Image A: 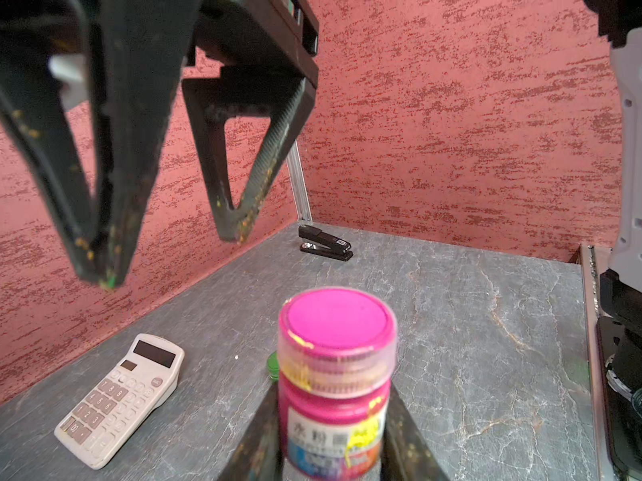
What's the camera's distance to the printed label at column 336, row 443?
65 mm.

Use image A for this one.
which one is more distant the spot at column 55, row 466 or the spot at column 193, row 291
The spot at column 193, row 291.

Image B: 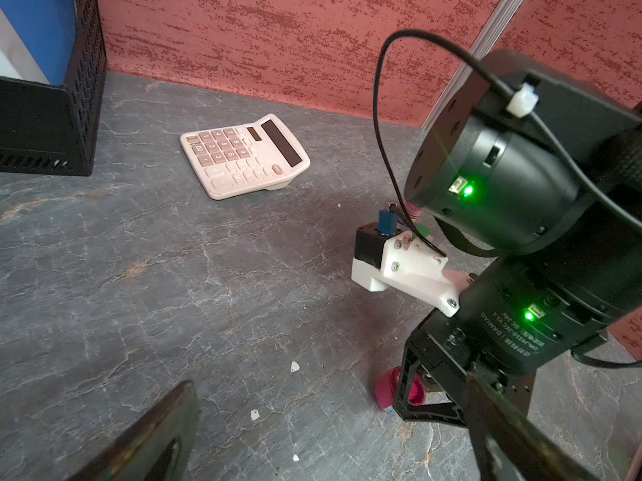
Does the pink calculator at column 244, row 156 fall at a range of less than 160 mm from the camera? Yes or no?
No.

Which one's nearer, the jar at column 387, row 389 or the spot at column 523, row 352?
The spot at column 523, row 352.

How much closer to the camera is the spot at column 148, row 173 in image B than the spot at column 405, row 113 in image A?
293 mm.

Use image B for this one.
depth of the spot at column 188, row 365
223 mm.

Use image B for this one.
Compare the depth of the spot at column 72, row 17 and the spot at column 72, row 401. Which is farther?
The spot at column 72, row 17.

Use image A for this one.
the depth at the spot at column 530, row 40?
441 mm.

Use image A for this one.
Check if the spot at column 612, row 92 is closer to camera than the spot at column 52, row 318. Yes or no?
Yes.

